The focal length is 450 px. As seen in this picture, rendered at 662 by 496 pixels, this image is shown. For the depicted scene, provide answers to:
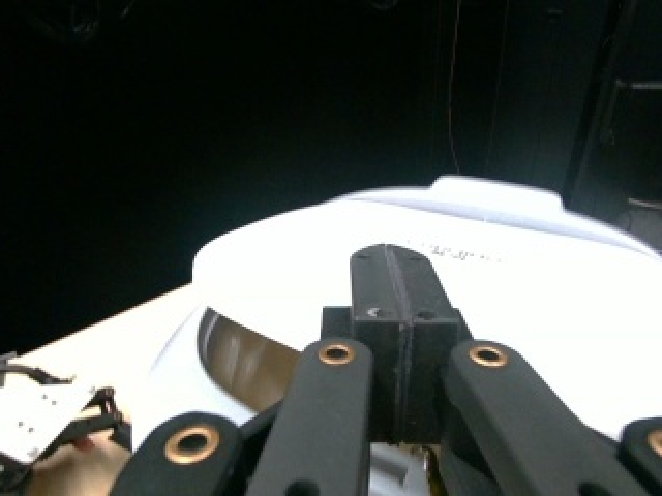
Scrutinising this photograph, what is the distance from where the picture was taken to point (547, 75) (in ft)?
4.376

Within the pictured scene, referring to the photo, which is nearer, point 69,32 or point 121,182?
point 69,32

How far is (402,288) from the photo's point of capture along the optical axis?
0.091 meters

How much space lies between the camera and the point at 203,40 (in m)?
1.044

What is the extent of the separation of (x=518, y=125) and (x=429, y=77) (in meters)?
0.333

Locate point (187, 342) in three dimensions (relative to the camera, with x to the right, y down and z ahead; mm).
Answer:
(-51, 34, 162)

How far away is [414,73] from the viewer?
58.28 inches

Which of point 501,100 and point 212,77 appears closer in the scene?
point 212,77

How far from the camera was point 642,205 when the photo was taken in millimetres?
1999

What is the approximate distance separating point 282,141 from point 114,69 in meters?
0.463

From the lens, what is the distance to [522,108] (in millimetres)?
1434

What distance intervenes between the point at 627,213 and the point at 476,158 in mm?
868

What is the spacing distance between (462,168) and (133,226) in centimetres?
111.9

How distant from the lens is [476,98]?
149.5cm

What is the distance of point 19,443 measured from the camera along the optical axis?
0.281 m

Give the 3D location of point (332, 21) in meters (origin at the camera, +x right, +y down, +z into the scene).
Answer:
(0.003, -0.617, 1.219)

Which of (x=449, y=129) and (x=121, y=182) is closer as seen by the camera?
(x=121, y=182)

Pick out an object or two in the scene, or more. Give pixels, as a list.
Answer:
- lid [574,311]
